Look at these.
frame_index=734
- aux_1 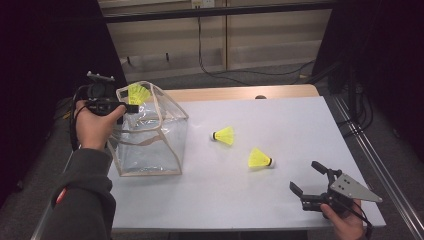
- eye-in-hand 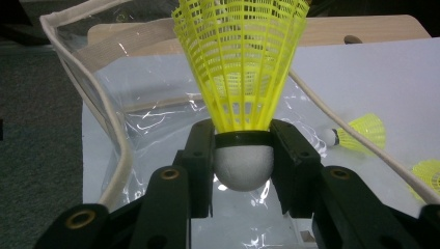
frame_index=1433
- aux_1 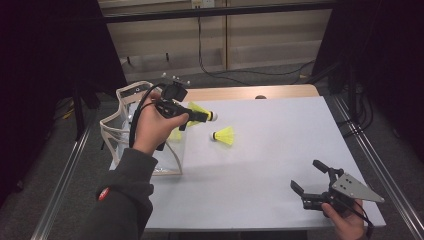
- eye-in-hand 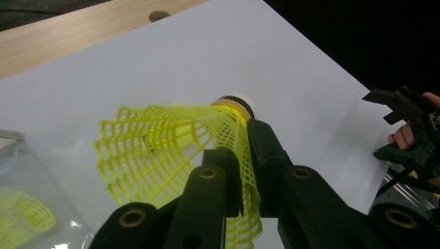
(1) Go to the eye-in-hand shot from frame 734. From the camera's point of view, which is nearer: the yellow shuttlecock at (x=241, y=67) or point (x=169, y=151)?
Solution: The yellow shuttlecock at (x=241, y=67)
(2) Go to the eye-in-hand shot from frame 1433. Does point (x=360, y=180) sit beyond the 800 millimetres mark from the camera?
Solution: No
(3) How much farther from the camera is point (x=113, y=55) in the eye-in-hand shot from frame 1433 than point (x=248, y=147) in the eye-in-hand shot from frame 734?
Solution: 270 millimetres
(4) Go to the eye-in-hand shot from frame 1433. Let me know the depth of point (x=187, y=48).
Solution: Roughly 412 millimetres
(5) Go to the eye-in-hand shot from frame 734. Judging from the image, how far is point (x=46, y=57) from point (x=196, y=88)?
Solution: Roughly 1163 millimetres
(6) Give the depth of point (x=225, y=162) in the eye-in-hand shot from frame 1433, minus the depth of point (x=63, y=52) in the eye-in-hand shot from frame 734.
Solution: -73 millimetres
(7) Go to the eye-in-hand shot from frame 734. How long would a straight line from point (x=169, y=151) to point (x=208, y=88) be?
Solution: Roughly 229 millimetres
